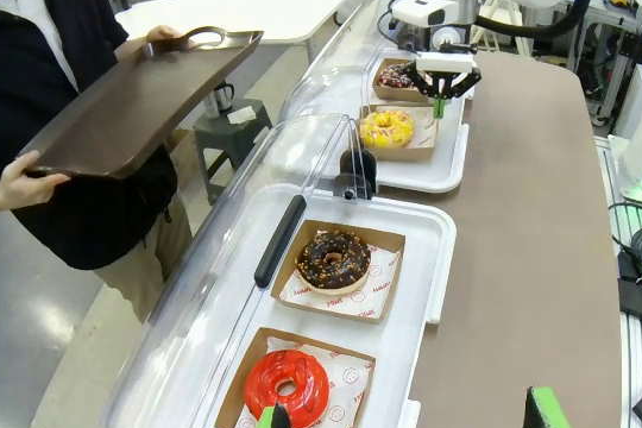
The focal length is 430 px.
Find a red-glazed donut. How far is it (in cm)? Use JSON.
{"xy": [278, 367], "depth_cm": 45.0}
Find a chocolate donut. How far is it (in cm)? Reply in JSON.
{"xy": [334, 260], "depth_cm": 53.6}
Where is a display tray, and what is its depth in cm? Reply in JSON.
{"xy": [181, 73], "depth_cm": 52.5}
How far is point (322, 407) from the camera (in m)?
0.437
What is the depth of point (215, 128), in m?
1.588
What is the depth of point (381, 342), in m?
0.499
